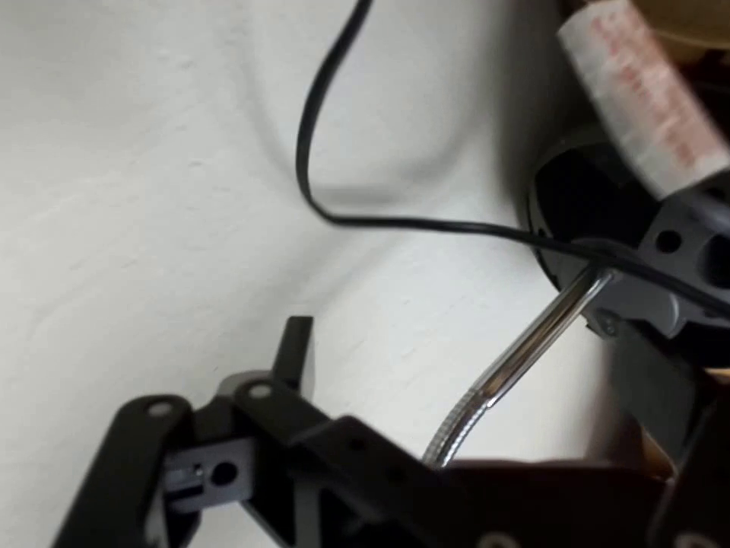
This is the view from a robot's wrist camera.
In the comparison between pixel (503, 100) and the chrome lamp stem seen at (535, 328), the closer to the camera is the chrome lamp stem seen at (535, 328).
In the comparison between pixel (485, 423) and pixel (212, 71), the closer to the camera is pixel (212, 71).
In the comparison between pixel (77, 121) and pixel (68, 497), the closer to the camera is pixel (77, 121).
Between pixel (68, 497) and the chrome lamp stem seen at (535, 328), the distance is 23.0cm.
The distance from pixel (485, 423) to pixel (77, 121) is 34.5cm.
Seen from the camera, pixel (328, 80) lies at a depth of 25.3cm.
